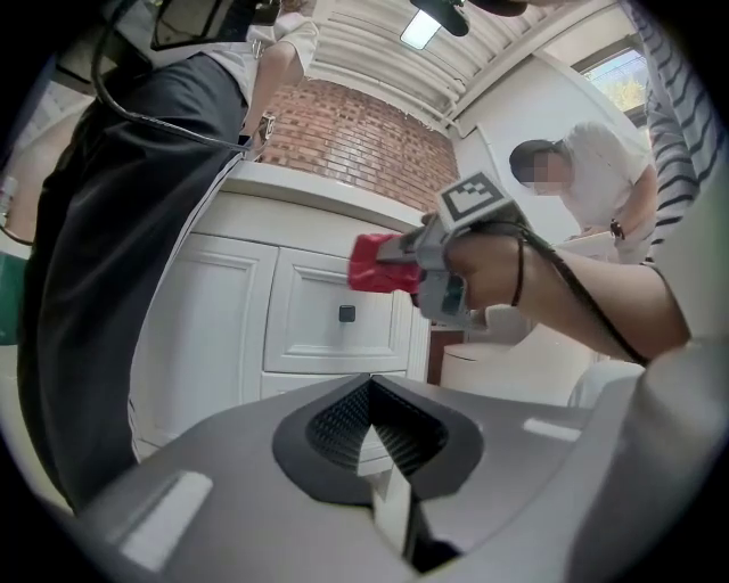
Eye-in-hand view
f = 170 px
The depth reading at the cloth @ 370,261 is 256 millimeters.
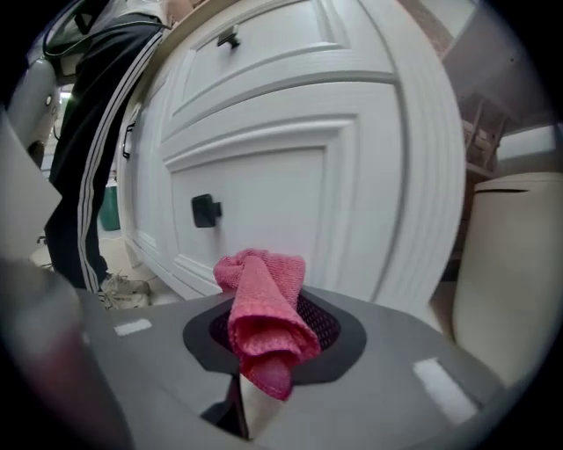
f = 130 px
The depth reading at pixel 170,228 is 174 millimeters.
